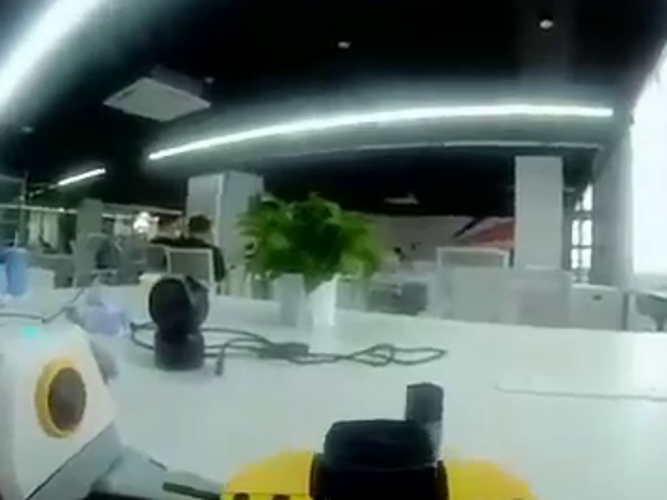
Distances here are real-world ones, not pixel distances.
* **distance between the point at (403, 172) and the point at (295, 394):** 4.74 metres
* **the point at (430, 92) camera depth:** 3.63 metres
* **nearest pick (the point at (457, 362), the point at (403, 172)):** the point at (457, 362)
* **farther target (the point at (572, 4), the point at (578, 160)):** the point at (578, 160)
